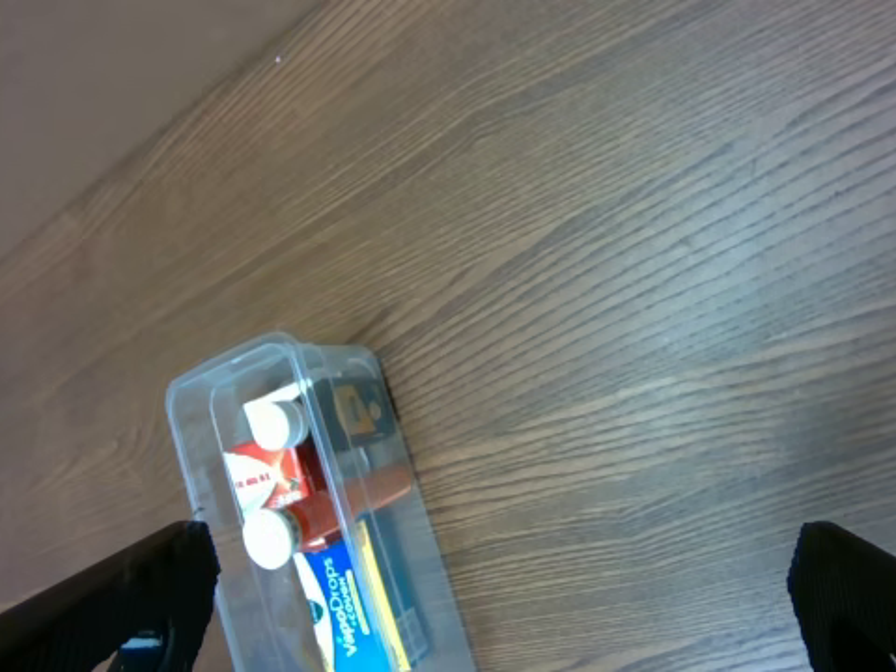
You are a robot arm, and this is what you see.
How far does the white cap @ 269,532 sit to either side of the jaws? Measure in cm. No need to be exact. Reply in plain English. Centering the tool tip on the white cap @ 269,532 calls for a sideways translation of 16 centimeters left.
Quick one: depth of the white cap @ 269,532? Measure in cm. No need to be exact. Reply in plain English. The camera sees the white cap @ 269,532 at a depth of 43 centimeters.
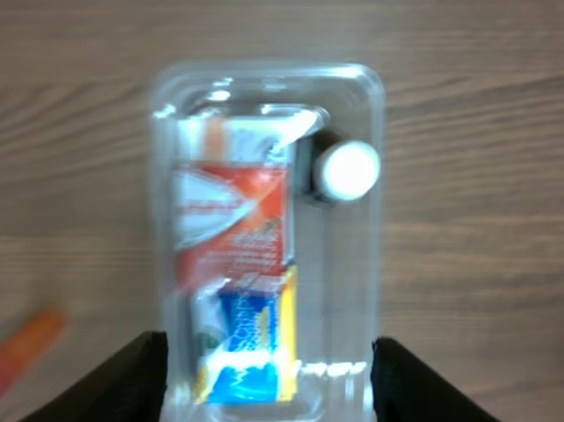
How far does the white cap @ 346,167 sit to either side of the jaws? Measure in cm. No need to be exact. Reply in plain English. Centering the tool tip on the white cap @ 346,167 calls for a sideways translation of 4 centimeters right.
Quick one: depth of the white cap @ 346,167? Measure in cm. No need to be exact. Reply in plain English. The camera sees the white cap @ 346,167 at a depth of 21 centimeters.
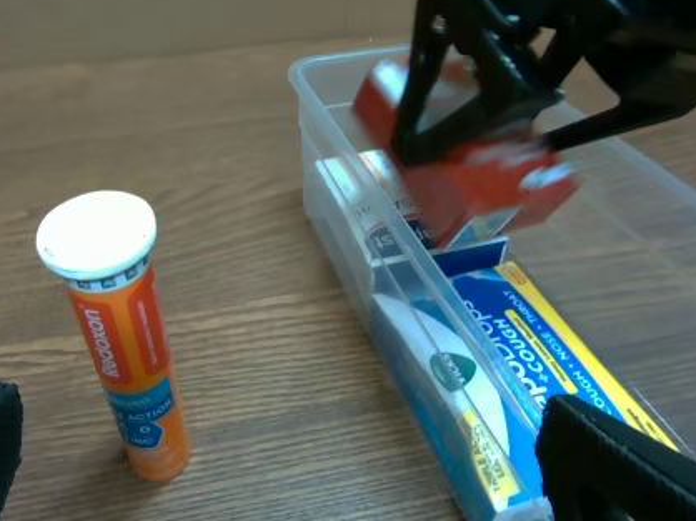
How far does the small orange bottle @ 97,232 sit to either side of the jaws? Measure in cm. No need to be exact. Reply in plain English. Centering the tool tip on the small orange bottle calls for a sideways translation of 5 centimeters left.
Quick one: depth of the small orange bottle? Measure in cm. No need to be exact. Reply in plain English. The camera sees the small orange bottle at a depth of 15 centimeters.
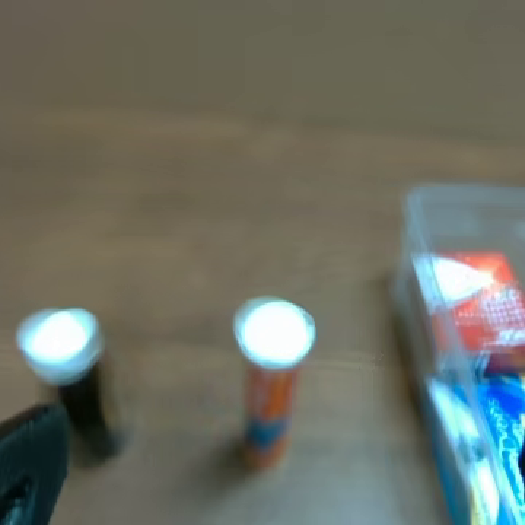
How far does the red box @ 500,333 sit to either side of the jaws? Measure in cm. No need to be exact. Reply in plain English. Centering the tool tip on the red box calls for a sideways translation of 15 centimeters right.
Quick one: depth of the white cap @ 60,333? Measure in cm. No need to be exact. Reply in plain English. The camera sees the white cap @ 60,333 at a depth of 25 centimeters.
